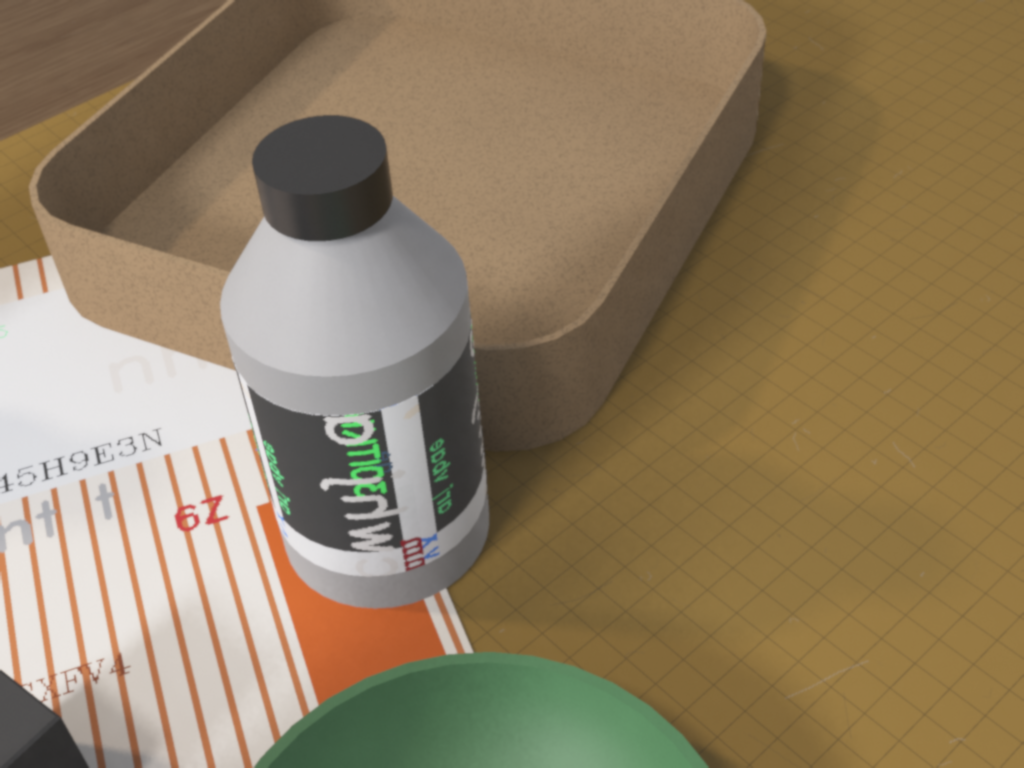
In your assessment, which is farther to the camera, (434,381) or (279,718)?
(279,718)

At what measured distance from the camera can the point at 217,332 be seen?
1.386 ft

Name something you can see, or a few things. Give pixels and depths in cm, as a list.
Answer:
- tray (470, 150): 50.9 cm

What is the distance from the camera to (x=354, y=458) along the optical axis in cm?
31.9

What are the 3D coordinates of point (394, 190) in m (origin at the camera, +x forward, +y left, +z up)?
(0.493, 0.044, 0.073)

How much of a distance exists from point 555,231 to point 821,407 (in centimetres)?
11.9

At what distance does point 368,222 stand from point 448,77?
270 mm

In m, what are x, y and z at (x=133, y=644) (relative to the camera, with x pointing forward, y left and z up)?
(0.359, 0.104, -0.071)

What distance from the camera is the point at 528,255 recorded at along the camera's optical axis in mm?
463

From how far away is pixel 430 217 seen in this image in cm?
48.1

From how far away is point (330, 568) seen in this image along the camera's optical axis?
0.355 meters

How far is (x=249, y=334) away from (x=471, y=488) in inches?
3.17

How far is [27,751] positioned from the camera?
0.291 m

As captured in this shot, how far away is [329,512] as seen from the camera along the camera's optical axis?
1.101 feet

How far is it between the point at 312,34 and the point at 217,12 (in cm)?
6.9

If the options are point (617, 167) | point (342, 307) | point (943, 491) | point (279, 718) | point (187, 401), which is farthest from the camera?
point (617, 167)

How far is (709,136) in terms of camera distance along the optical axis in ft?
1.458

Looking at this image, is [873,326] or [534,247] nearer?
[873,326]
